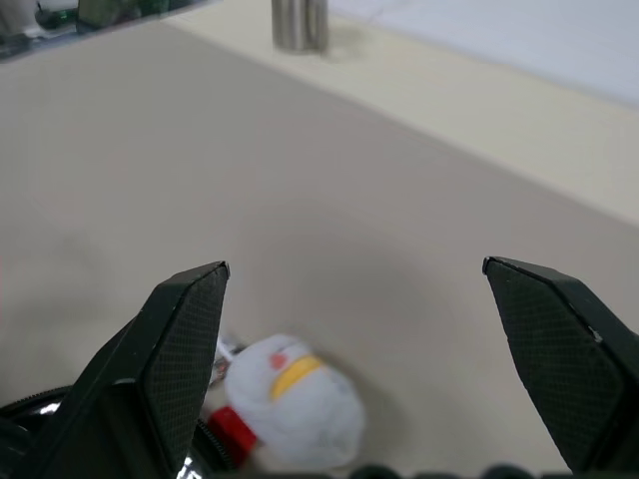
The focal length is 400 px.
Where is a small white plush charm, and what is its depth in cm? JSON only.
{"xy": [298, 403], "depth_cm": 18.8}
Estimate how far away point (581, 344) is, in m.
0.067
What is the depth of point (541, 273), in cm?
8.4
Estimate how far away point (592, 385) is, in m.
0.065
